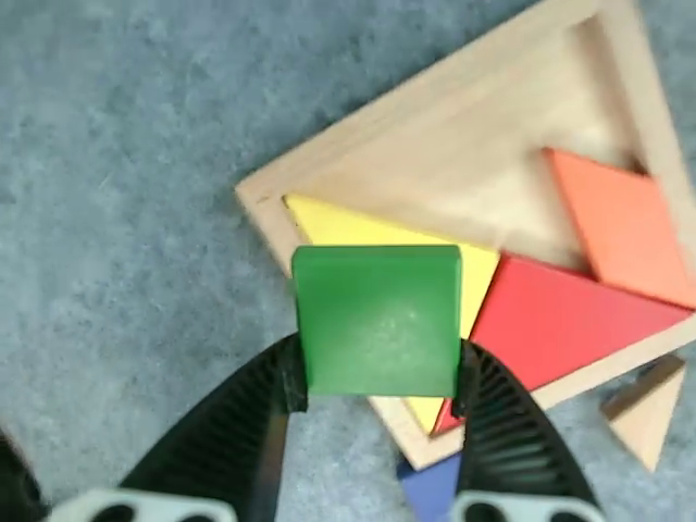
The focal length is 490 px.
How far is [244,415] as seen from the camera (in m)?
0.094

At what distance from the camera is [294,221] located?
14.8 cm

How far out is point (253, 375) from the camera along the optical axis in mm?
105

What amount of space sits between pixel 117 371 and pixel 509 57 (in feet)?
0.535

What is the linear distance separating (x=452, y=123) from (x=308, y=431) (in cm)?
12.1

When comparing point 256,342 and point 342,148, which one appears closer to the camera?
point 342,148

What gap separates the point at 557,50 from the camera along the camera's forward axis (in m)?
0.141

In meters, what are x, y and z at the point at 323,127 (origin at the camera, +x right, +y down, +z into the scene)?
(-0.011, -0.041, 0.149)

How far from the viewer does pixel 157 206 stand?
0.509 feet

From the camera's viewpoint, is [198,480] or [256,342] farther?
[256,342]

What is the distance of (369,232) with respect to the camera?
5.89 inches

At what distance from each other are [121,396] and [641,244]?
0.184m

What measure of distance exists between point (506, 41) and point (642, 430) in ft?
0.467

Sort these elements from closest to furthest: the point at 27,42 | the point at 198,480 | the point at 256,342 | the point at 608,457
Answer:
the point at 198,480, the point at 27,42, the point at 256,342, the point at 608,457

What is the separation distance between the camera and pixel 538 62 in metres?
0.142

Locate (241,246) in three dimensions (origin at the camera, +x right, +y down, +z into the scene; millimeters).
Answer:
(-39, -5, 160)

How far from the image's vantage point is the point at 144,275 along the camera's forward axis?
163 mm

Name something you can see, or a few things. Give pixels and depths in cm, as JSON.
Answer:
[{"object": "green square", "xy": [377, 318], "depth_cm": 10.6}, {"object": "yellow triangle", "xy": [338, 228], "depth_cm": 14.9}]
